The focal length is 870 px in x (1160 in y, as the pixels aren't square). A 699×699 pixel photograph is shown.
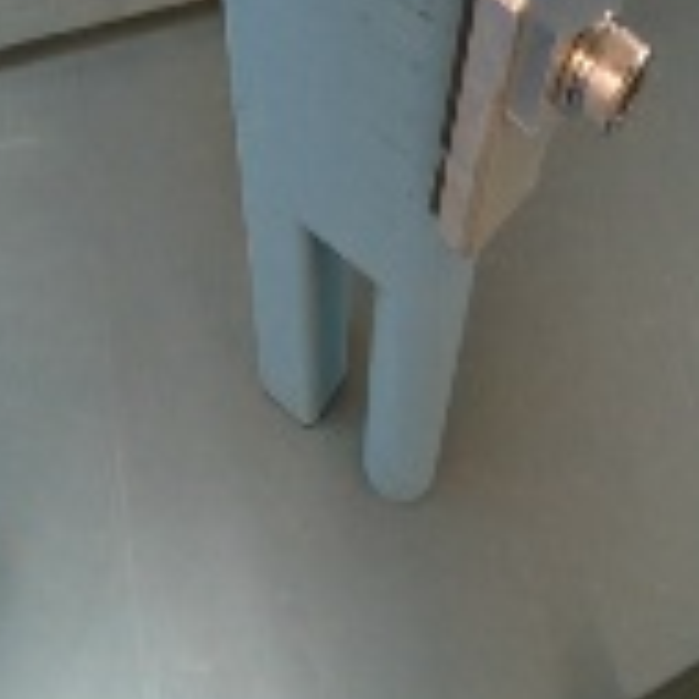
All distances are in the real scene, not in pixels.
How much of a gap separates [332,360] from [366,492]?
29 millimetres

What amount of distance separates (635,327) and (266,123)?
13.7 cm

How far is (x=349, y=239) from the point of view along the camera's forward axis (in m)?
0.17

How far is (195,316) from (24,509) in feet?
0.21

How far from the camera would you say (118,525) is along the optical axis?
23.4 centimetres

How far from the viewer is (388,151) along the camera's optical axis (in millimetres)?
146

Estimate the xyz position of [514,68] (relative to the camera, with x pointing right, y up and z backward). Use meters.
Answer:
(0.020, 0.026, -0.105)

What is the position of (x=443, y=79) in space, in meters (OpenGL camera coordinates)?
(0.014, 0.030, -0.125)

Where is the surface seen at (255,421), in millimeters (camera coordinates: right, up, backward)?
(-27, -15, -245)

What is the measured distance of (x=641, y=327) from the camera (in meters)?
0.26

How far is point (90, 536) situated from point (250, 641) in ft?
0.16

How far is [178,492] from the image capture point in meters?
0.24

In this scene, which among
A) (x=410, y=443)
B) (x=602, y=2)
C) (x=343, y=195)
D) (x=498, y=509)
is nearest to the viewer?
(x=602, y=2)

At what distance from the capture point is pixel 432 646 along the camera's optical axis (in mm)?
222

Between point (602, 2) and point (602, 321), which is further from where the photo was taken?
point (602, 321)

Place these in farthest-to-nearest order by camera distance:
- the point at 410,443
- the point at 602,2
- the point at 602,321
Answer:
the point at 602,321
the point at 410,443
the point at 602,2

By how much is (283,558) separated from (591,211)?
0.13 metres

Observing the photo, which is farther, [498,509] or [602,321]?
[602,321]

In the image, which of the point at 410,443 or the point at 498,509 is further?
the point at 498,509

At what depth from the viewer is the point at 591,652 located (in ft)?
0.73

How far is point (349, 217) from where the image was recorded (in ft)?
0.55

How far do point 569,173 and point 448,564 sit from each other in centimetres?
10.7

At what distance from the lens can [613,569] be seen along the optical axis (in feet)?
0.76
